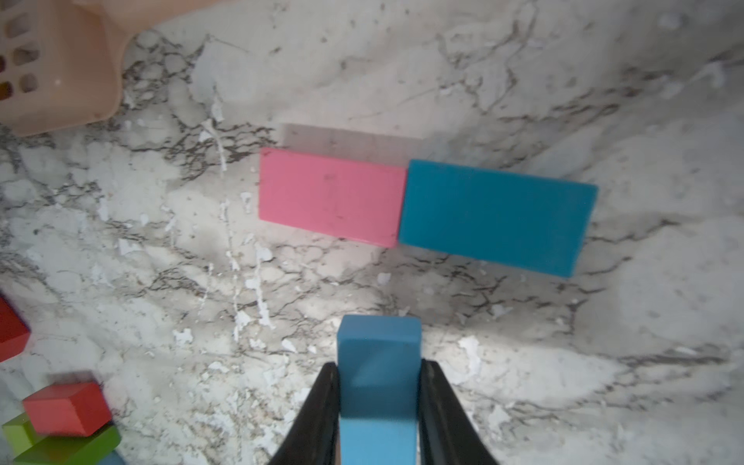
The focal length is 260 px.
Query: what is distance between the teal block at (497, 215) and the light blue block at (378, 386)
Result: 6.9 cm
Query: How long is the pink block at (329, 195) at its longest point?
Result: 5.9 cm
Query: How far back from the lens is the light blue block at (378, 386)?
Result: 9.1 cm
